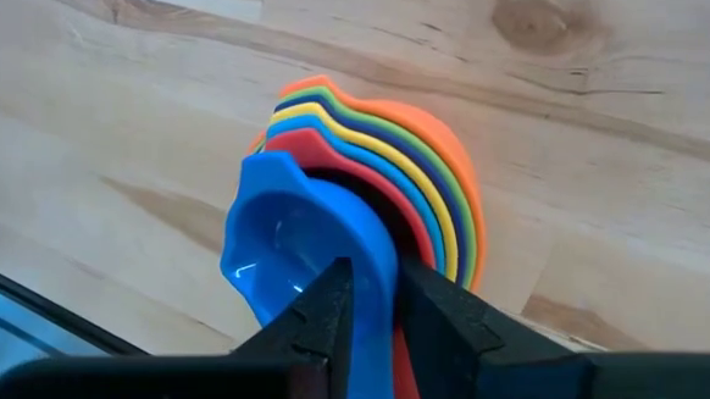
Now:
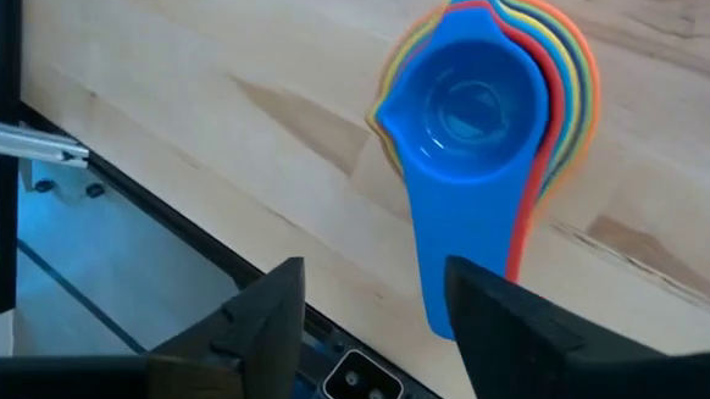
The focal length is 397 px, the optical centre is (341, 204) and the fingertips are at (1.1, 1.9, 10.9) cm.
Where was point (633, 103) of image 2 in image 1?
[541, 172]
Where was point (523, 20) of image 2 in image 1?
[358, 142]
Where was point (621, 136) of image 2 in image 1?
[539, 209]
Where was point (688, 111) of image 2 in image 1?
[602, 175]
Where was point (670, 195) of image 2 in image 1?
[602, 268]
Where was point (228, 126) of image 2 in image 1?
[117, 232]
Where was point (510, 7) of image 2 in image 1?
[343, 126]
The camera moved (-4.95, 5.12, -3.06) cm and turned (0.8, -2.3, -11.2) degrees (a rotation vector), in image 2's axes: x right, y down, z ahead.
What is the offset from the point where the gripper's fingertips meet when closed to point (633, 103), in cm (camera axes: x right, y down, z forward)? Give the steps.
In image 1: (541, 172)
Lens distortion: small
Corrected for the turn = (541, 172) rotated by (-0.8, 2.3, 11.2) degrees = (563, 219)
Parallax in y = 219 - 103 = 116 px
Pixels from centre = 219 - 204 = 15 px
Depth = (focal length * move down - pixels from centre * move ahead) / parallax = (397 * 5.12 - 15 * (-3.06)) / 116 = (2032.64 - (-45.9)) / 116 = 2078.54 / 116 = 17.9 cm
Right of the camera: about 13.3 cm
Down from the camera: about -4.7 cm
From the fingertips = (right, down, depth) - fingertips = (13.3, -4.7, 17.9) - (1.1, 1.9, 10.9) = (12.2, -6.6, 7.0) cm
Would the fingertips close on that exact spot? no
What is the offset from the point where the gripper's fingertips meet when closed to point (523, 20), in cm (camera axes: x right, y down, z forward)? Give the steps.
In image 1: (358, 142)
Lens distortion: small
Corrected for the turn = (358, 142) rotated by (-0.8, 2.3, 11.2) degrees = (385, 153)
Parallax in x = 385 - 523 = -138 px
Pixels from centre = 385 - 341 = 44 px
Depth = (focal length * move right - pixels from centre * move ahead) / parallax = (397 * (-4.95) - 44 * (-3.06)) / (-138) = (-1965.15 - (-134.64)) / (-138) = -1830.51 / (-138) = 13.3 cm
Right of the camera: about 6.2 cm
Down from the camera: about -6.3 cm
From the fingertips = (right, down, depth) - fingertips = (6.2, -6.3, 13.3) - (1.1, 1.9, 10.9) = (5.1, -8.2, 2.4) cm
Would the fingertips close on that exact spot? no
